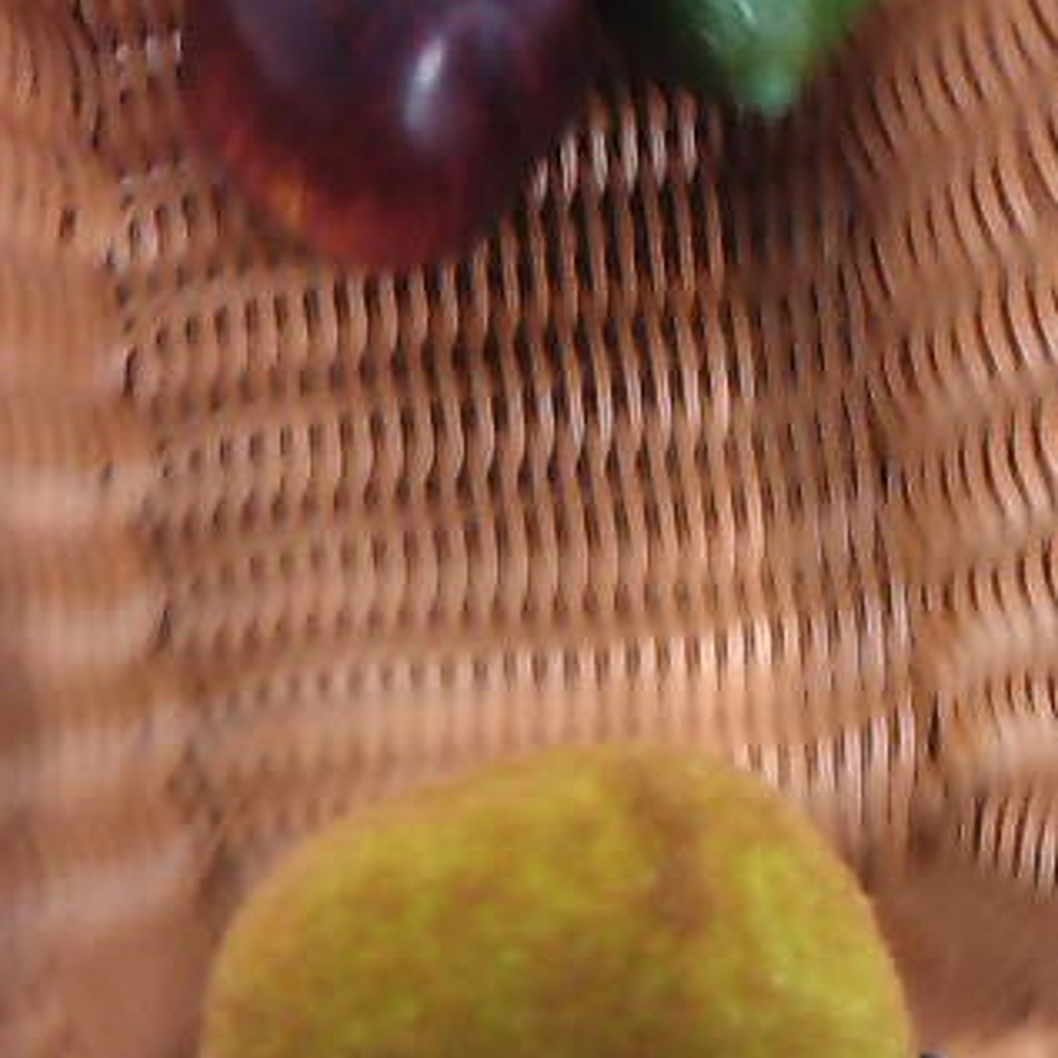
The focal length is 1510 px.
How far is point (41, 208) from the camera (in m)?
0.25
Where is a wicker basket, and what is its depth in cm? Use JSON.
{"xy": [802, 452], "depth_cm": 26.7}
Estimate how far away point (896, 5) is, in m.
0.25
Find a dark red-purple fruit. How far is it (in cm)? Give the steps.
Location: (382, 85)
Edges: (191, 105), (575, 105)
Span in pixels = 575 − 191 = 384 px
Physical span ≈ 5.8 cm
Distance = focal length × physical span / span in pixels = 1510 × 5.8 / 384 = 22.8 cm
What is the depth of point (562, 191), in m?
0.27
